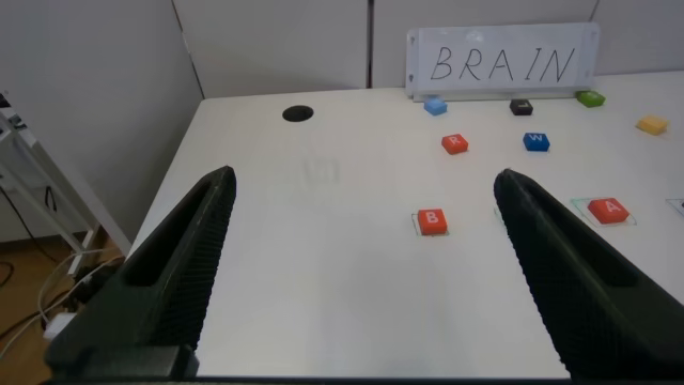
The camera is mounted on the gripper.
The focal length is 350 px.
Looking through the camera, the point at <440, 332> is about 0.338 meters away.
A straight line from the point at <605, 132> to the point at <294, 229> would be 0.537 meters long.
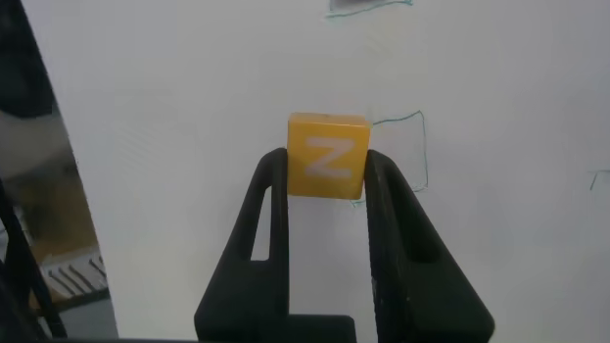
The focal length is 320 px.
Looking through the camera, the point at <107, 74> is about 0.178 meters away.
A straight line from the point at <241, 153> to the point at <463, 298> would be 0.150 meters long.
